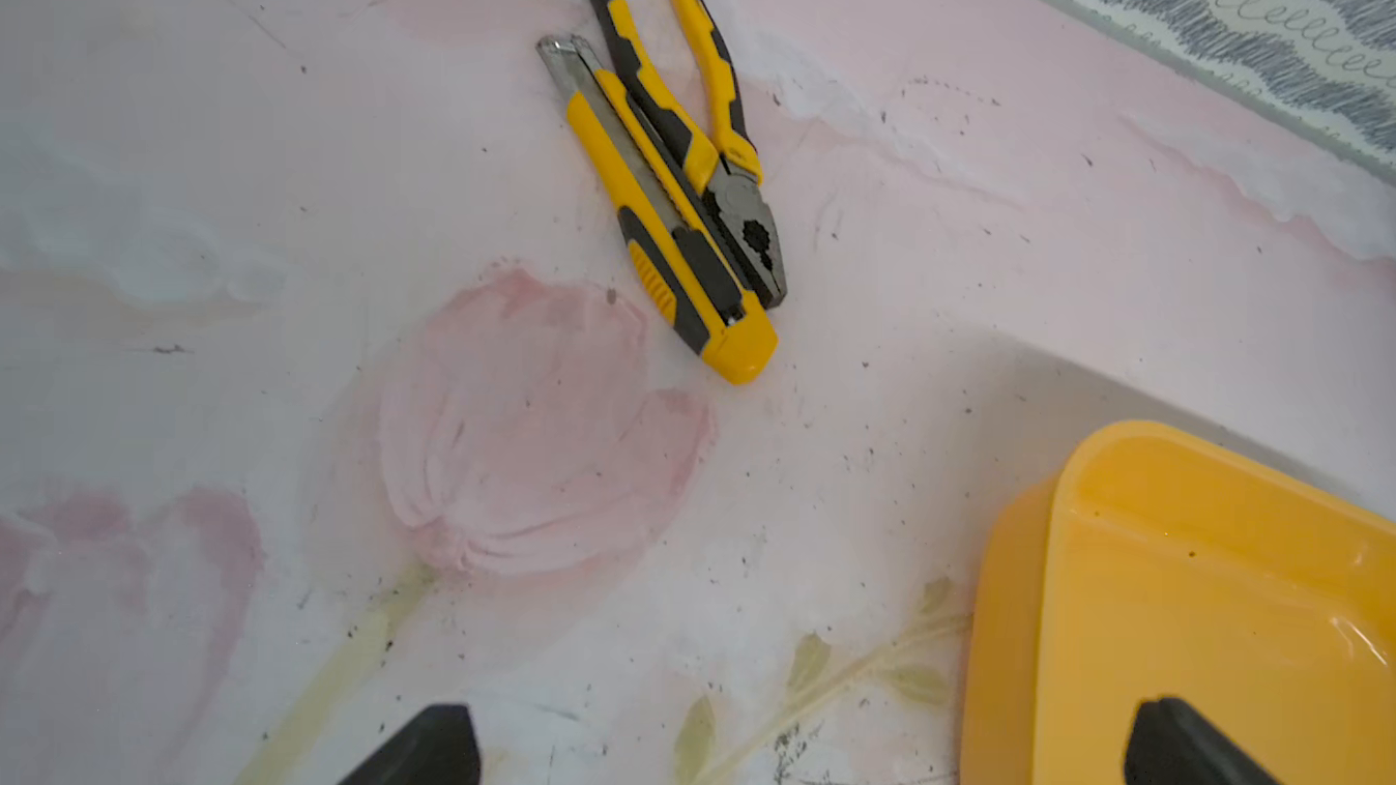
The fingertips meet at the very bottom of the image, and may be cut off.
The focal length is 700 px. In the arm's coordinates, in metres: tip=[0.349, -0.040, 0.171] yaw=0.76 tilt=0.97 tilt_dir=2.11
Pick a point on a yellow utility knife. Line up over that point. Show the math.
Yellow utility knife: at (702, 300)
Where the gripper would land: (656, 733)
Error right in the image ≈ 0.001 m
Error up in the image ≈ 0.136 m
Image right, in the arm's axes = (cos(yaw), sin(yaw)) = (cos(0.76), sin(0.76)) = (0.725, 0.689)
Image up, in the arm's axes = (-sin(yaw), cos(yaw)) = (-0.689, 0.725)
Move = error right * image right + error up * image up = 0.001 * (0.725, 0.689) + 0.136 * (-0.689, 0.725) = (-0.093, 0.099) m
Goal = tip + move = (0.349, -0.040) + (-0.093, 0.099) = (0.256, 0.059) m
Distance to move = sqrt((-0.093)^2 + 0.099^2) = 0.136 m
Lined up before moving (within 0.02 m)? 0.136 >= 0.02, so no
